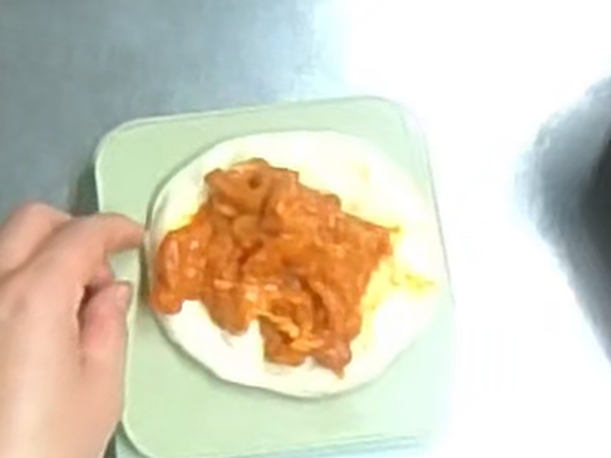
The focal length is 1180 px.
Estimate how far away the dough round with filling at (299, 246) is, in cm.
45.4
